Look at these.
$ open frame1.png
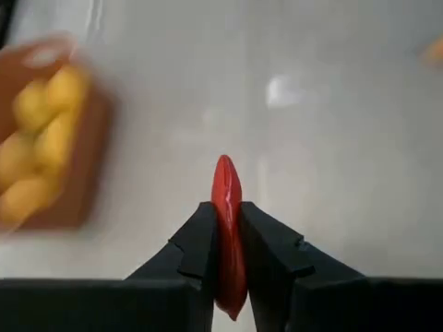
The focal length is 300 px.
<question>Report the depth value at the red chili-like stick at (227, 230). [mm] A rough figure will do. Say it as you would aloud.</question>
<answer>Ninety-five millimetres</answer>
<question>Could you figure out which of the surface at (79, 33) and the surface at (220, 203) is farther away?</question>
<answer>The surface at (79, 33)</answer>
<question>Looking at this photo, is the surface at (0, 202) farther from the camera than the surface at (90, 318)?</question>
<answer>Yep</answer>
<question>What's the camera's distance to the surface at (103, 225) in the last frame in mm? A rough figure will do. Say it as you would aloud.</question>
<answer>Two hundred ninety-seven millimetres</answer>
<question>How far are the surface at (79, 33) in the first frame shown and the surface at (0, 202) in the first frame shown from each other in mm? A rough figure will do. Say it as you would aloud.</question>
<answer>Two hundred sixty-one millimetres</answer>
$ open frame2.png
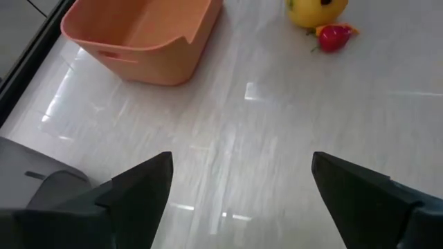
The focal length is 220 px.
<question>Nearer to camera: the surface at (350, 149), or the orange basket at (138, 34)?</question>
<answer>The surface at (350, 149)</answer>
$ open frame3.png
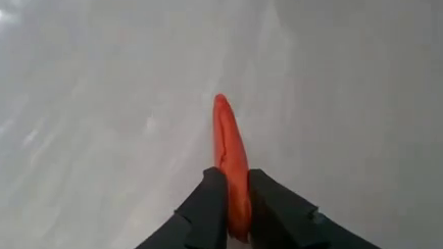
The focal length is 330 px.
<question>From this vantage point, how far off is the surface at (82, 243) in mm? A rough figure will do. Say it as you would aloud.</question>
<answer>One hundred five millimetres</answer>
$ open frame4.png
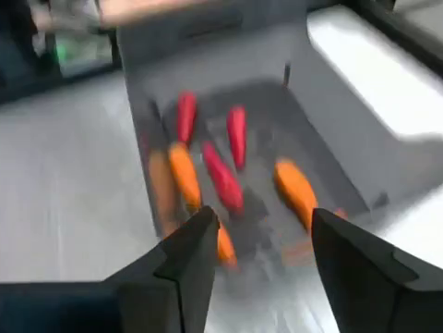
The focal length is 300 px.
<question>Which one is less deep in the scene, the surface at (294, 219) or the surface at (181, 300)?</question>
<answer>The surface at (181, 300)</answer>
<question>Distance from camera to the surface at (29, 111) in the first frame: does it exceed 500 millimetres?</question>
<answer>Nope</answer>
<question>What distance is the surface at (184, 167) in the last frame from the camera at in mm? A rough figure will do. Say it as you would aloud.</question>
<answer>Two hundred seventeen millimetres</answer>
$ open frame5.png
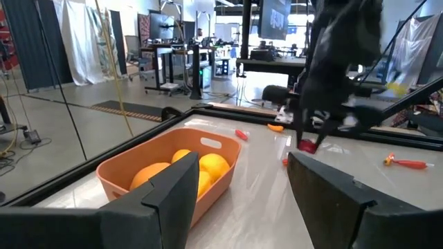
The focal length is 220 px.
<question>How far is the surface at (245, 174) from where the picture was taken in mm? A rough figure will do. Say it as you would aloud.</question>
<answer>Four hundred forty-four millimetres</answer>
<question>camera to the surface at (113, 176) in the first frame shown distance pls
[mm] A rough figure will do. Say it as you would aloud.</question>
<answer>Three hundred twelve millimetres</answer>
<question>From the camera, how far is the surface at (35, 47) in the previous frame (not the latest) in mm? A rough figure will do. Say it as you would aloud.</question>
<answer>Two hundred ninety-four millimetres</answer>
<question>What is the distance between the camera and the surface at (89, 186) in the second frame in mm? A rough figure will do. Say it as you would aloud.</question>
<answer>Two hundred thirty-eight millimetres</answer>
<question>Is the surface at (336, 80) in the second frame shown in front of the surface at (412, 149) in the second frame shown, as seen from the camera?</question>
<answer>Nope</answer>
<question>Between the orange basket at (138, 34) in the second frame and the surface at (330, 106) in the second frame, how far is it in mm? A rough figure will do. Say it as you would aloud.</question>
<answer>Two hundred eighty millimetres</answer>
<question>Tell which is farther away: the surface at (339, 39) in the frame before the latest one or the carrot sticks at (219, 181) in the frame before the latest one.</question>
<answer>The surface at (339, 39) in the frame before the latest one</answer>
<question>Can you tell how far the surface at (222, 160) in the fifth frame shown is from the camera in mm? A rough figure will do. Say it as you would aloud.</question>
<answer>Three hundred ninety-four millimetres</answer>
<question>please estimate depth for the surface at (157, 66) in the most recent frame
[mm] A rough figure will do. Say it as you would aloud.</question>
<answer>Four thousand five hundred sixty-six millimetres</answer>
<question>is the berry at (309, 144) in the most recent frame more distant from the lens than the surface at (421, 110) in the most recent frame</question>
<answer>Nope</answer>
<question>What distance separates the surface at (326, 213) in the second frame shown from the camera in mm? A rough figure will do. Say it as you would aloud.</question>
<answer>Two hundred millimetres</answer>
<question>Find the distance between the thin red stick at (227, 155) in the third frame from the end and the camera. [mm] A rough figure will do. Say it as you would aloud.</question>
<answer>One hundred six millimetres</answer>
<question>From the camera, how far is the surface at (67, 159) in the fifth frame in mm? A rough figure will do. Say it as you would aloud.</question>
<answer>Two thousand one hundred twenty-six millimetres</answer>
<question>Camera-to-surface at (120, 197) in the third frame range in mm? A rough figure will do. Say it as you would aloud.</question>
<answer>One hundred thirteen millimetres</answer>
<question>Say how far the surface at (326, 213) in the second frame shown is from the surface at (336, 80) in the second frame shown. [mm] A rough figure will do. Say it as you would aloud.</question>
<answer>One hundred forty-seven millimetres</answer>
